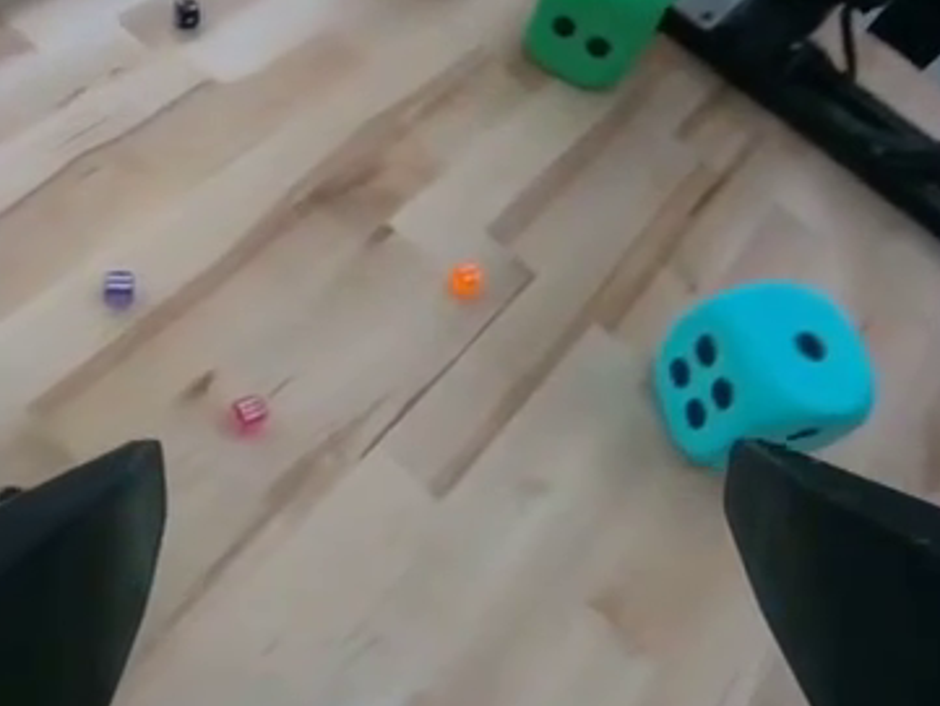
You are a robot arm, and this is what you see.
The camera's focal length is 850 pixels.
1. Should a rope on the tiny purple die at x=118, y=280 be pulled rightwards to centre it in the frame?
Yes
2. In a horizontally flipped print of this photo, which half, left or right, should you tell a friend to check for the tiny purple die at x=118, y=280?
Right
